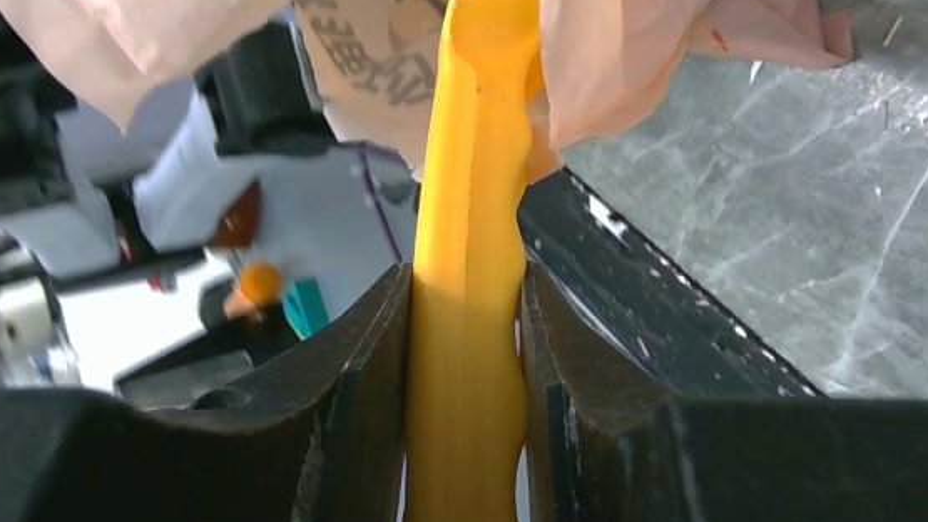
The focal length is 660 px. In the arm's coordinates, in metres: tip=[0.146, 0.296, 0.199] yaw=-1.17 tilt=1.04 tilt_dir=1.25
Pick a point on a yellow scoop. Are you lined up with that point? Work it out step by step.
Yellow scoop: at (465, 375)
Going straight down, the gripper lands at: (861, 160)
Offset right in the image ≈ 0.026 m (measured in the arm's xy plane; from this camera angle, the point appears left of the landing spot)
Offset up in the image ≈ -0.006 m
Image right, in the arm's axes = (cos(yaw), sin(yaw)) = (cos(-1.17), sin(-1.17)) = (0.390, -0.921)
Image up, in the arm's axes = (-sin(yaw), cos(yaw)) = (0.921, 0.390)
Move = offset right · image right + offset up · image up = 0.026 · (0.390, -0.921) + (-0.006) · (0.921, 0.390) = (0.005, -0.026) m
Goal = tip + move = (0.146, 0.296) + (0.005, -0.026) = (0.151, 0.270) m
Distance to move = √(0.005² + (-0.026)²) = 0.026 m
Lined up (within 0.02 m)? 0.026 ≥ 0.02, so no
